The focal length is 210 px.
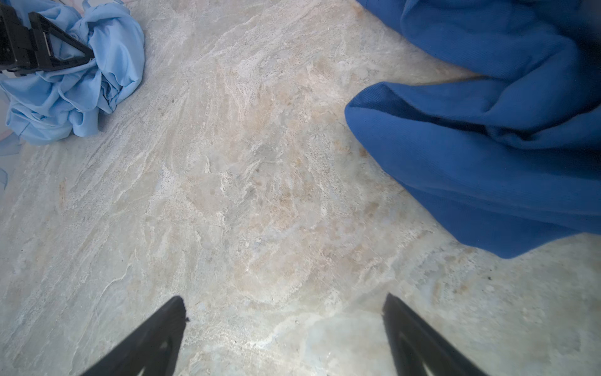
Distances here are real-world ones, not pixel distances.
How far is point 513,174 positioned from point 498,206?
0.034 m

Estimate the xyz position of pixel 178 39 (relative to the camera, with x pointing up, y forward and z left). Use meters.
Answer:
(0.249, 0.381, 0.197)

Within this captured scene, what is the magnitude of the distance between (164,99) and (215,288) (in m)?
0.300

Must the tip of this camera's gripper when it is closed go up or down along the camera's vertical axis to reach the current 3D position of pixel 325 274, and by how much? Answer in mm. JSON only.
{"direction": "down", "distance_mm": 38}

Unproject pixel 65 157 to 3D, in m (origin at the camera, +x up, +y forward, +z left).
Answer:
(0.055, 0.410, 0.432)

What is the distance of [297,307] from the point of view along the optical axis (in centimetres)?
22.8

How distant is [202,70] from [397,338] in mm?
398

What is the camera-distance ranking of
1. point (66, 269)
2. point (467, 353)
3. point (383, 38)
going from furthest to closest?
point (66, 269)
point (383, 38)
point (467, 353)

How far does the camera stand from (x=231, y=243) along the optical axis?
266mm

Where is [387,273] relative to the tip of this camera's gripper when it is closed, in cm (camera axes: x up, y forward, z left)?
(-3.0, 11.5, -10.1)

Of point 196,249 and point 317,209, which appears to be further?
point 196,249

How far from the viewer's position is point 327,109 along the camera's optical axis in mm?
266

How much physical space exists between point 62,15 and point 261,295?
0.515m

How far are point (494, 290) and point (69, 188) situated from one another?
0.622 meters

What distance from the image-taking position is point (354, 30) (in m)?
0.279

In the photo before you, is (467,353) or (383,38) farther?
(383,38)

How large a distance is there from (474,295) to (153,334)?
0.802 ft

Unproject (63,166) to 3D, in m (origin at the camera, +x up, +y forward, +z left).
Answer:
(0.038, 0.406, 0.432)

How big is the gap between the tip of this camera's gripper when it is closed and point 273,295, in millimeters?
158

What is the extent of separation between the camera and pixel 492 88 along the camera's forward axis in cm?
17.9

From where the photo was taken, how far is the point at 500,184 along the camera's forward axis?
0.139m

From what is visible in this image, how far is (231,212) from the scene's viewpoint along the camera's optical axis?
0.275 meters

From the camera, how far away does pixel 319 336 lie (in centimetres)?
21.6

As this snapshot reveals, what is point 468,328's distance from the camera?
0.600ft

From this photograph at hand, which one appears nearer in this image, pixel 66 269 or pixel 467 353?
pixel 467 353

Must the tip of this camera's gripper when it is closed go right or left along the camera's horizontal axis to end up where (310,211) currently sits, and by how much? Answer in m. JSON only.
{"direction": "right", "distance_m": 0.028}

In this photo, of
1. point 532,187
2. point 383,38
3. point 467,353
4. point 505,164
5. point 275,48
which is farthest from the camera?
point 275,48
